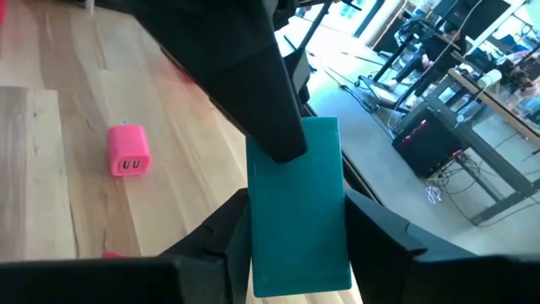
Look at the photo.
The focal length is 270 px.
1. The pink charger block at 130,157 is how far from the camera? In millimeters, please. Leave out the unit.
253
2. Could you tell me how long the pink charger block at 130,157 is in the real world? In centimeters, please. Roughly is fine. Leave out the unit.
5
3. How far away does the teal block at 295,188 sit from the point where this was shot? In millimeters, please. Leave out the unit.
94
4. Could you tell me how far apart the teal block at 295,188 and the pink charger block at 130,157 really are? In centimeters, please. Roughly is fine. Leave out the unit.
21
